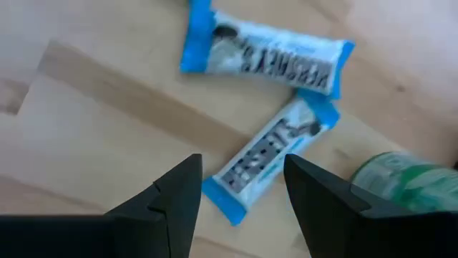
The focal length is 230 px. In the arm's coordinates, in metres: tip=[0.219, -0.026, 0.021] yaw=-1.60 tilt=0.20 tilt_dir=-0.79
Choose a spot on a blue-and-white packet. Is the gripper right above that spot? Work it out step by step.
Blue-and-white packet: pixel (268, 161)
Spot straight below the gripper: (239, 149)
Gap right in the image ~ 0.016 m
Gap up in the image ~ -0.007 m
Image right, in the arm's axes = (cos(yaw), sin(yaw)) = (cos(-1.60), sin(-1.60)) = (-0.029, -1.000)
Image up, in the arm's axes = (-sin(yaw), cos(yaw)) = (1.000, -0.029)
Move = gap right * image right + gap up * image up = 0.016 * (-0.029, -1.000) + (-0.007) * (1.000, -0.029) = (-0.007, -0.016) m
Goal = tip + move = (0.219, -0.026) + (-0.007, -0.016) = (0.212, -0.042) m
Length of the move = sqrt((-0.007)**2 + (-0.016)**2) = 0.017 m
Lined up (within 0.02 m)? 0.017 < 0.02, so yes
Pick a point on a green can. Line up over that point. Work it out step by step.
Green can: pixel (404, 178)
Spot straight below the gripper: (239, 149)
Gap right in the image ~ 0.088 m
Gap up in the image ~ -0.013 m
Image right, in the arm's axes = (cos(yaw), sin(yaw)) = (cos(-1.60), sin(-1.60)) = (-0.029, -1.000)
Image up, in the arm's axes = (-sin(yaw), cos(yaw)) = (1.000, -0.029)
Move = gap right * image right + gap up * image up = 0.088 * (-0.029, -1.000) + (-0.013) * (1.000, -0.029) = (-0.016, -0.088) m
Goal = tip + move = (0.219, -0.026) + (-0.016, -0.088) = (0.203, -0.114) m
Length of the move = sqrt((-0.016)**2 + (-0.088)**2) = 0.089 m
Already lined up (within 0.02 m)? 0.089 >= 0.02, so no
